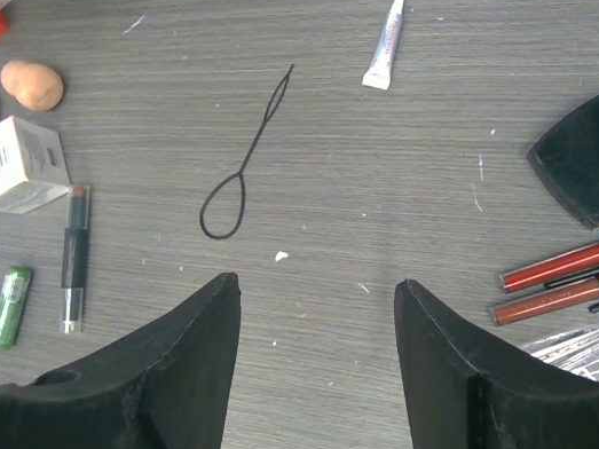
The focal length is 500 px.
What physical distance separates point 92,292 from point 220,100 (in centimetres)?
18.9

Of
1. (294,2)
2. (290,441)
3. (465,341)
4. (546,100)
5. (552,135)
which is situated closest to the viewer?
(465,341)

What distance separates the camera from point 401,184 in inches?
13.49

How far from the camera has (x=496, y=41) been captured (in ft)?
1.09

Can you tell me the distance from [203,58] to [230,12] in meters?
0.04

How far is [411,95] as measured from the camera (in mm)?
347

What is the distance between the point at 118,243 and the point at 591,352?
13.89 inches

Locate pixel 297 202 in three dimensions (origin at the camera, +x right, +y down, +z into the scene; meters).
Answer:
(-0.001, -0.016, 0.366)

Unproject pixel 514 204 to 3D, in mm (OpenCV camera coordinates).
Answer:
(141, -13, 317)

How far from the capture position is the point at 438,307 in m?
0.11

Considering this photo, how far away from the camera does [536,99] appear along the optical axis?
0.32 meters

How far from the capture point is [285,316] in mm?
359

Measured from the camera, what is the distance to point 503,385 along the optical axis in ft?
0.21

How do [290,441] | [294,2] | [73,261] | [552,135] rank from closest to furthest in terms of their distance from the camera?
[552,135] < [290,441] < [294,2] < [73,261]

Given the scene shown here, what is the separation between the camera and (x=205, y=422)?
4.21 inches

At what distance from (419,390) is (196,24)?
37.9 centimetres

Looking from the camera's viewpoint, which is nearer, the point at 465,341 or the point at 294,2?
the point at 465,341

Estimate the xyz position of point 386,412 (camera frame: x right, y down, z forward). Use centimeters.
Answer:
(5.9, 12.7, 32.9)

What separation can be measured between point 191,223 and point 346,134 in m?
0.14

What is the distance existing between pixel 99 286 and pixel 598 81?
0.40 m

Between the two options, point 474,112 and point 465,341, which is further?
point 474,112

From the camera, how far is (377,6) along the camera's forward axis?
0.36 m

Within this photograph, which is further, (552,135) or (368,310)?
(368,310)
